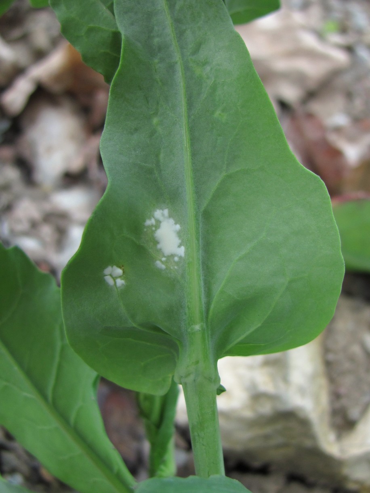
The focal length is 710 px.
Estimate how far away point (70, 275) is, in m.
0.12
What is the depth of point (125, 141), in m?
0.12
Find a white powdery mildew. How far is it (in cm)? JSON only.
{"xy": [165, 236], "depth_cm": 12.9}
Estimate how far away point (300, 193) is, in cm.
12.7
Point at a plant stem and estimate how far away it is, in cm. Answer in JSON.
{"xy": [202, 404], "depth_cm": 12.9}
